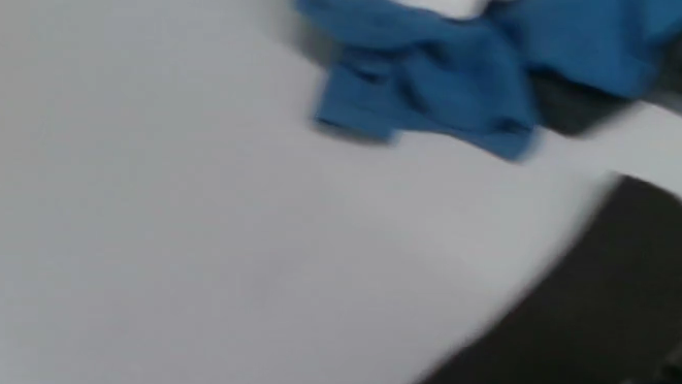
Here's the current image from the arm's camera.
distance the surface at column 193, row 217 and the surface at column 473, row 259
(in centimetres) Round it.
19
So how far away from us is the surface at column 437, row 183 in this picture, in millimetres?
506
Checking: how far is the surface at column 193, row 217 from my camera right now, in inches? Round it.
22
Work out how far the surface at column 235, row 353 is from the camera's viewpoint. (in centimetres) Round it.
50
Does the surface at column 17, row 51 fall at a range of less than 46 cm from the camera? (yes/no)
no
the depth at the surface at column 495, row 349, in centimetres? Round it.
44
